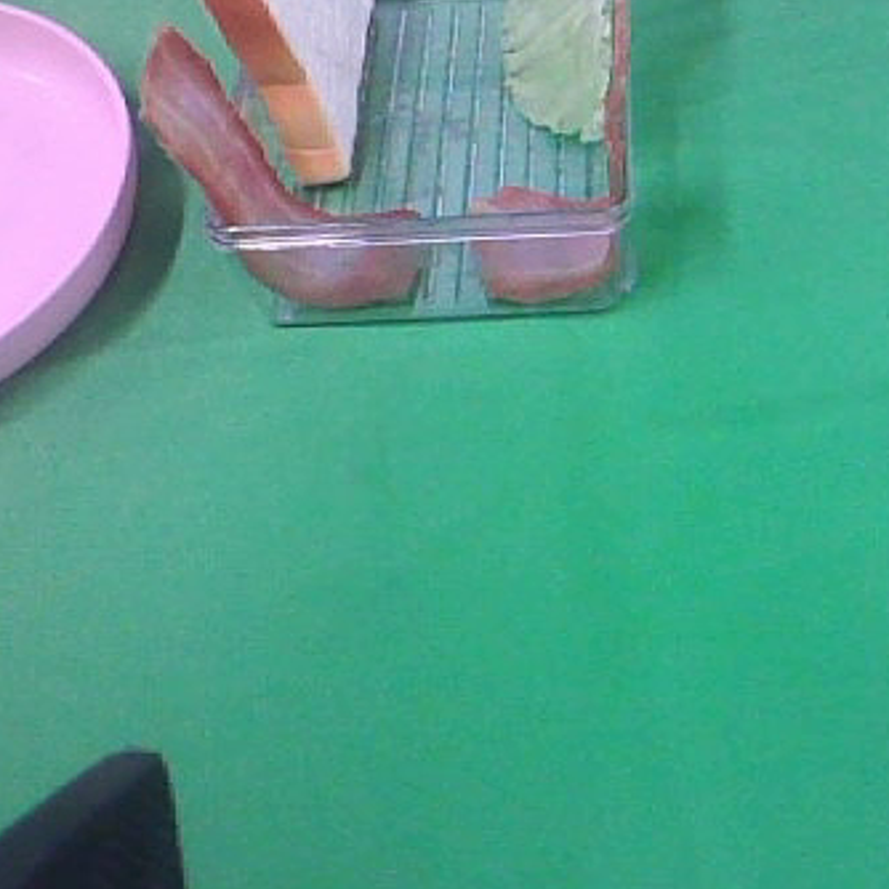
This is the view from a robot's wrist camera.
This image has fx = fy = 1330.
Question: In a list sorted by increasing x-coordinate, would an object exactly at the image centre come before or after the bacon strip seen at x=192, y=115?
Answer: after

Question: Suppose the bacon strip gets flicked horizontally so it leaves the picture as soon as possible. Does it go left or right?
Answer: left

